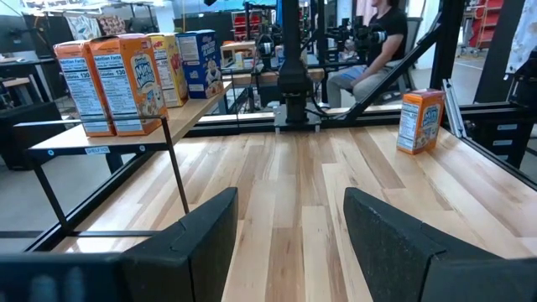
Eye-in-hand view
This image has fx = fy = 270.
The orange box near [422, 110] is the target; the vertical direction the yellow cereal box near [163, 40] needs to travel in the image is down.
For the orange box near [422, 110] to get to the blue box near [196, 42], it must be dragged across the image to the left.
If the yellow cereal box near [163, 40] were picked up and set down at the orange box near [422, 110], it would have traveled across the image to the right.
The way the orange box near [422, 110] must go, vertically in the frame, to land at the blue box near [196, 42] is up.
